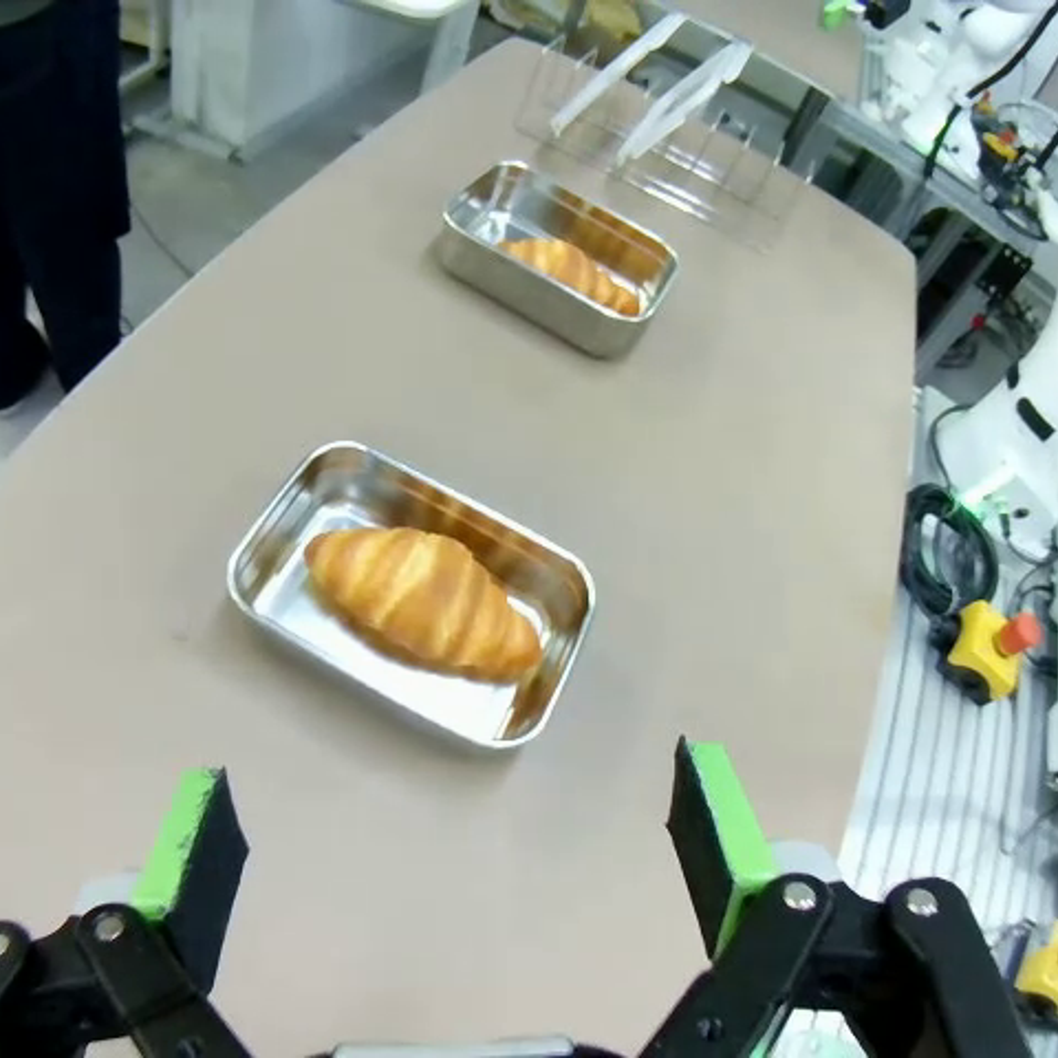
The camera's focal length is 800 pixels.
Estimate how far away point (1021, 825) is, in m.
0.640
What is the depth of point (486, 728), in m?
0.452
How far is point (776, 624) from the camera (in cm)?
53.1
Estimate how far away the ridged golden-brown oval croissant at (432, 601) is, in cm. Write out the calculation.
Physical span ≈ 14.7 cm
Edges: (310, 541), (539, 655)
Span in the image = sqrt((539 - 310)^2 + (655 - 541)^2) = 256 px
Depth = focal length * physical span / span in the image = 800 * 14.7 / 256 = 45.9 cm
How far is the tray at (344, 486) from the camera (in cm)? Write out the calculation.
Physical span ≈ 19.3 cm
Edges: (265, 513), (566, 675)
Span in the image = sqrt((566 - 265)^2 + (675 - 513)^2) = 342 px
Depth = focal length * physical span / span in the image = 800 * 19.3 / 342 = 45.1 cm
